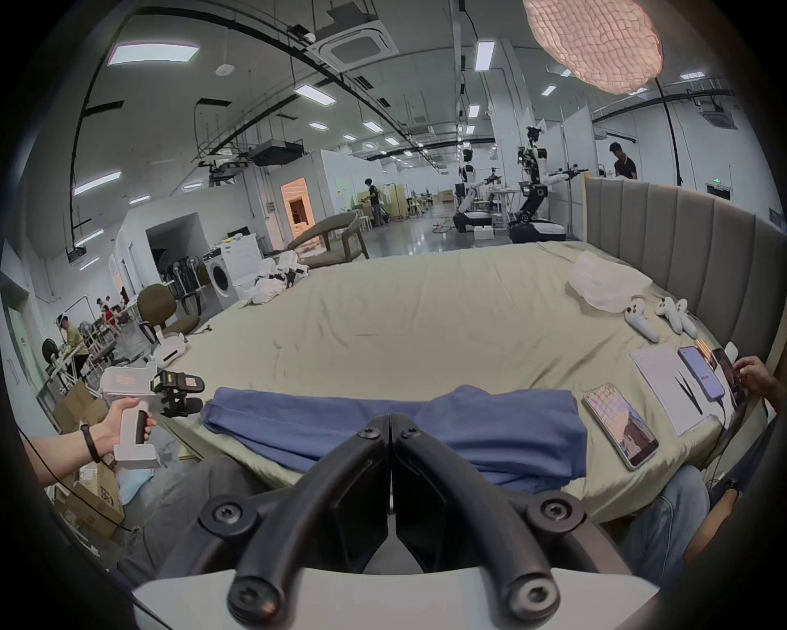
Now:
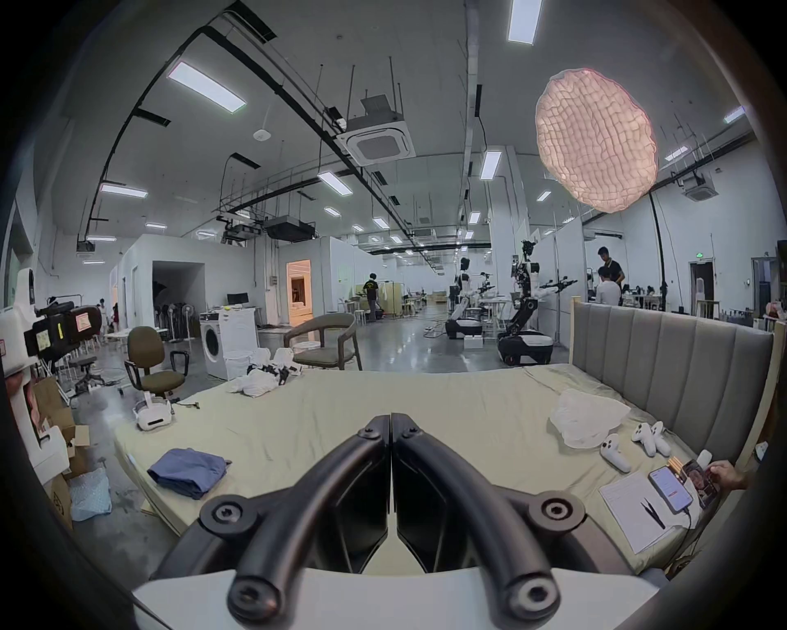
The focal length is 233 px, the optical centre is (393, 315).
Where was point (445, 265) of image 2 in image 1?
[448, 164]
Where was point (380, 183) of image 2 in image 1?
[365, 87]
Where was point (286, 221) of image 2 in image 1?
[271, 146]
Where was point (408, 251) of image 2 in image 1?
[407, 152]
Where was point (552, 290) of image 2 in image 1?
[562, 177]
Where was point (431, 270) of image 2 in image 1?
[433, 169]
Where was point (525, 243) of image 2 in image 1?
[530, 129]
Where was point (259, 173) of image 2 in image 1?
[232, 109]
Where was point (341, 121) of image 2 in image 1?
[308, 35]
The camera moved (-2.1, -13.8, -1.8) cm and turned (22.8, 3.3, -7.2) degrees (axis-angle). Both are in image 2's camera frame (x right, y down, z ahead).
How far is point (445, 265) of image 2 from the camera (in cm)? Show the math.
Same point in image 1: (448, 164)
Lens distortion: too large to triangulate
Depth ≈ 795.2 cm
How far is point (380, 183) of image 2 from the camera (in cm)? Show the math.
Same point in image 1: (365, 87)
Lens distortion: too large to triangulate
Depth ≈ 742.4 cm
